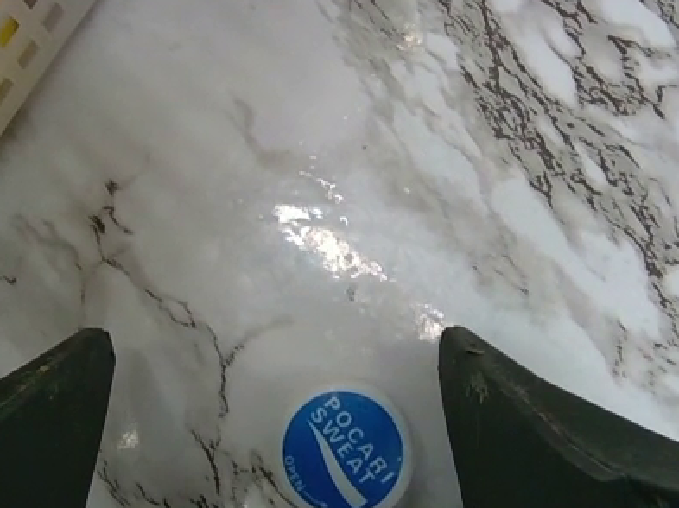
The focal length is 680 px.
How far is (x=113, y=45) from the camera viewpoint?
17.6 centimetres

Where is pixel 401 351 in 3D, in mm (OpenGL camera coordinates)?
(14, -22, -155)

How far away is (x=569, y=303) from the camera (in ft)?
0.505

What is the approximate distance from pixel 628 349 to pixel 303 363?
0.235ft

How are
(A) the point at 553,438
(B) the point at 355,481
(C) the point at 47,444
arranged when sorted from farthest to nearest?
1. (B) the point at 355,481
2. (C) the point at 47,444
3. (A) the point at 553,438

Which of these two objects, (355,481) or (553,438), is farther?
(355,481)

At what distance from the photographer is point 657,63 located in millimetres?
163

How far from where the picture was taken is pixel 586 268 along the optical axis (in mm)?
155

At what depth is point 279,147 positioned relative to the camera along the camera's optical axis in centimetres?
16.7

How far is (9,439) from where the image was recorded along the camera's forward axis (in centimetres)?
9.5

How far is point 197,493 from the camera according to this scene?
15.3 centimetres

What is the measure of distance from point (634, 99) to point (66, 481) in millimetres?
147

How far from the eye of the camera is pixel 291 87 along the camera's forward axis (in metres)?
0.170

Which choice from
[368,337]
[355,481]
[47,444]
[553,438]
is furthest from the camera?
[368,337]

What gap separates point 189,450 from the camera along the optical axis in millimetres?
155

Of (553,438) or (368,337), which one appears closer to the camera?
(553,438)

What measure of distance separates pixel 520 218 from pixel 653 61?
0.049 m

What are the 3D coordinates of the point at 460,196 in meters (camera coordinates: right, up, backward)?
(0.028, 0.014, -0.161)

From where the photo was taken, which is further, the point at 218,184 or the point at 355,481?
the point at 218,184

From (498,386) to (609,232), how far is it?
65 mm

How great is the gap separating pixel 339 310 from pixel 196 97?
2.59 inches

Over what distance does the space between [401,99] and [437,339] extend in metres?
0.059

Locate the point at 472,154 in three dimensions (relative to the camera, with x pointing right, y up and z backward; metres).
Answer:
(0.031, 0.023, -0.162)
